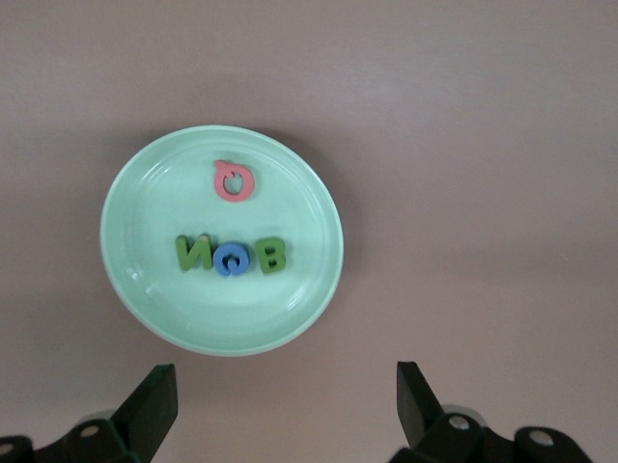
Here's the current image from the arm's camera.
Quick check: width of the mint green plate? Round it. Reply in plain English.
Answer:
8 in
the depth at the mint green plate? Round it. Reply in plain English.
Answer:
12 in, roughly.
